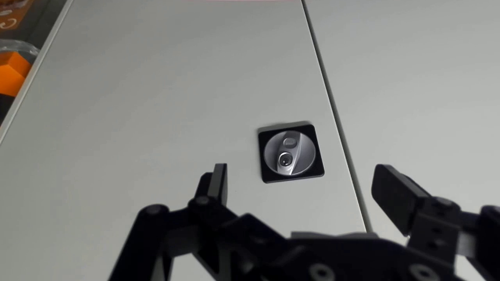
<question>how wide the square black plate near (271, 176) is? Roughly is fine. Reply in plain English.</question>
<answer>Around 3 inches across.</answer>
